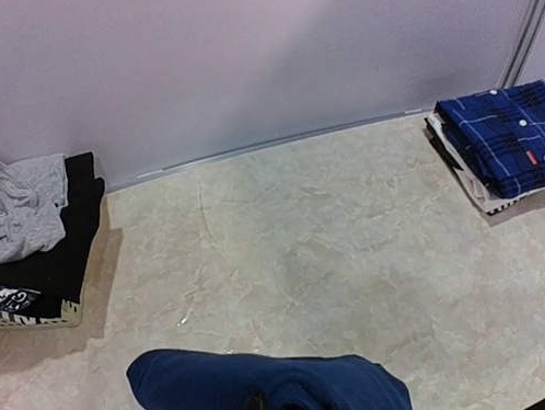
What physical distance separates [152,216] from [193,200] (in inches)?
2.62

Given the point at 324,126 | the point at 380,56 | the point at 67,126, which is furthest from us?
the point at 324,126

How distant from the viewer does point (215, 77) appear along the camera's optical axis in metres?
0.516

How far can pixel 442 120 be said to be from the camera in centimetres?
58.7

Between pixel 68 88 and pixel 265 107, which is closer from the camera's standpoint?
pixel 68 88

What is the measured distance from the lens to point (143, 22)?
1.355 feet

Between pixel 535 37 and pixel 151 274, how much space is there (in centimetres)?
88.6

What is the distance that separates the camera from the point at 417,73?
2.105 feet

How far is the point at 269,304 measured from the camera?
0.454 meters

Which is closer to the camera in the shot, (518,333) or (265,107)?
(518,333)

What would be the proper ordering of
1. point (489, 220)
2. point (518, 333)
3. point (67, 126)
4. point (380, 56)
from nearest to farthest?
point (518, 333) < point (67, 126) < point (489, 220) < point (380, 56)

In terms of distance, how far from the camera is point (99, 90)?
459 millimetres

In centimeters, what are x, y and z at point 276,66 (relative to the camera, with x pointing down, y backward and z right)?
(-20.8, -53.6, 0.6)

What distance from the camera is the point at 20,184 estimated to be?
452 mm

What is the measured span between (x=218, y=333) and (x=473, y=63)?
2.298ft

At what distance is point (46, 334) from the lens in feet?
1.364

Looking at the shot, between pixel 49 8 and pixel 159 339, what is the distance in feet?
1.398

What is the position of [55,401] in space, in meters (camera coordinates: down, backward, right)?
(0.241, -0.363, -0.270)

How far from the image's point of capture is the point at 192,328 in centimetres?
43.3

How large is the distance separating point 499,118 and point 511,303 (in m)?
0.305

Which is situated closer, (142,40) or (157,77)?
(142,40)

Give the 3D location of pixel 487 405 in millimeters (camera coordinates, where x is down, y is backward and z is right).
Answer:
(243, -360, 266)

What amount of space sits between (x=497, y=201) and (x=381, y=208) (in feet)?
0.627
